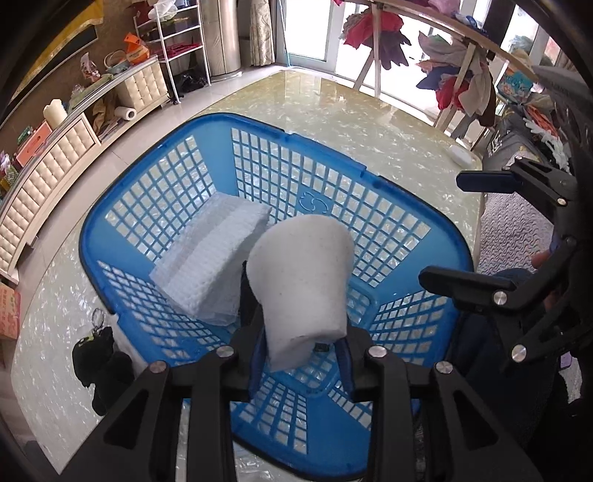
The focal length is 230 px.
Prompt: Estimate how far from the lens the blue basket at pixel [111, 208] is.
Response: approximately 13.5 cm

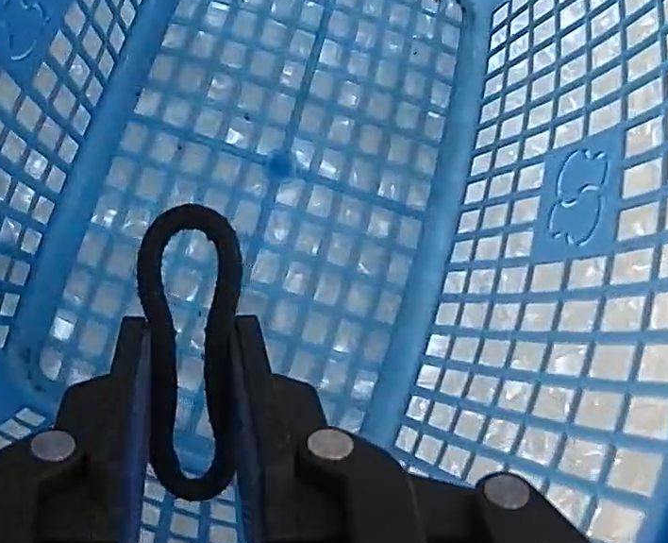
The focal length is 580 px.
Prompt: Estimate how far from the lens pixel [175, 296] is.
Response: approximately 18.9 cm

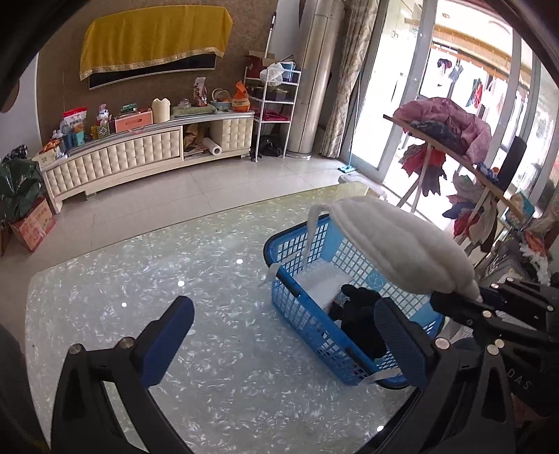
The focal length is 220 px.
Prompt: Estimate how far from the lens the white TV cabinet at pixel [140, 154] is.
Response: approximately 114.9 cm

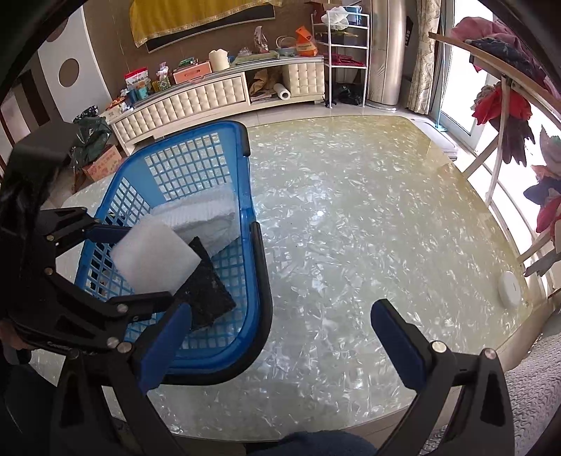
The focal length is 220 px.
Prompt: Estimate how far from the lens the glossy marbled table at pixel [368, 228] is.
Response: approximately 27.8 cm

